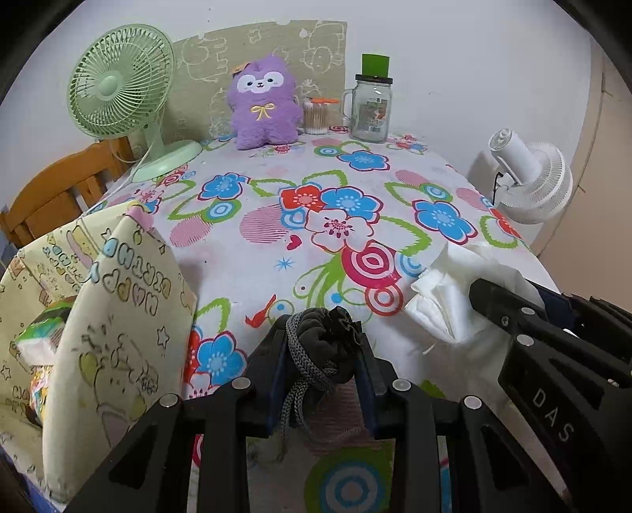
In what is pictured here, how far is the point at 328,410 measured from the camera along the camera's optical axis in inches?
5.06

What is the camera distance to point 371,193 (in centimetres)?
28.3

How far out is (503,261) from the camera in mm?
211

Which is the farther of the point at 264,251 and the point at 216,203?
the point at 216,203

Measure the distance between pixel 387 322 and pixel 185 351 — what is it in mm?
144

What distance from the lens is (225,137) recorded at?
18.90 inches

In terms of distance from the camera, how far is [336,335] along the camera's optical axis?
0.360ft

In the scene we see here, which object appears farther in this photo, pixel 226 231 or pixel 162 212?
pixel 162 212

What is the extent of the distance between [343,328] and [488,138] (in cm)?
83.2

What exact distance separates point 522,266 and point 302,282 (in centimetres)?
24.8

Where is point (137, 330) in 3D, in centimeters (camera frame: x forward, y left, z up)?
(9.2, 8.8, -2.7)

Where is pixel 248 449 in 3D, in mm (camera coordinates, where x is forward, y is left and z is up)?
(111, 41, -101)

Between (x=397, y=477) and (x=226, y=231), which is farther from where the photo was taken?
(x=226, y=231)

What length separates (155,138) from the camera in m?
0.35

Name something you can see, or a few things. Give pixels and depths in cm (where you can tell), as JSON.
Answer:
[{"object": "grey drawstring pouch", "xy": [327, 339], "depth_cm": 11.0}, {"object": "green tissue pack", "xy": [37, 332]}, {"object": "open gift bag", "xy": [119, 316], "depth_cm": 8.0}]

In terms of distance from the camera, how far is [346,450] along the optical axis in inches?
4.41

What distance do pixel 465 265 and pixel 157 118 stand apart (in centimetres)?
54.1

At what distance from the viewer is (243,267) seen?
0.669 feet
